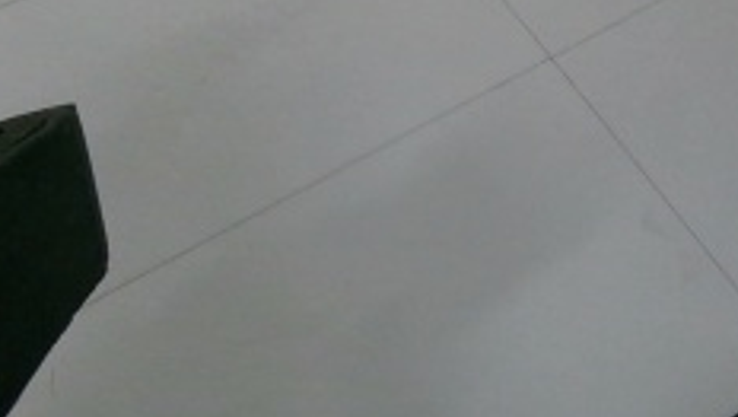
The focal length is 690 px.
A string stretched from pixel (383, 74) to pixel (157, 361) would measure 10 cm.
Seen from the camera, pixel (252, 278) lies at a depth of 17 cm.
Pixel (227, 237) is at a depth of 18 cm.
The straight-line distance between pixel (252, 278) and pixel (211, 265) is 1 cm.
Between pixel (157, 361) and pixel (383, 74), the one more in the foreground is pixel (157, 361).
